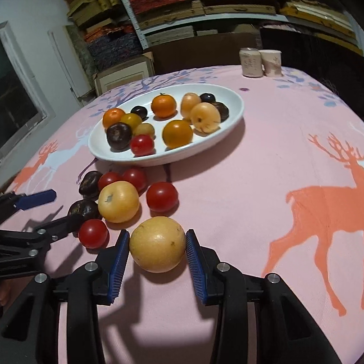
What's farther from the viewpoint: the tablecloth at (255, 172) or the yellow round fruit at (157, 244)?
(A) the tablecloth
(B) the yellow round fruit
(A)

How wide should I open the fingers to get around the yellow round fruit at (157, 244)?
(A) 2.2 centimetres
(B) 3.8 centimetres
(B)

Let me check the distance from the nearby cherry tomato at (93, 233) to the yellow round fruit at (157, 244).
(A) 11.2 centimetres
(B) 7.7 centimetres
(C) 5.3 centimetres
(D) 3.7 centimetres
(B)

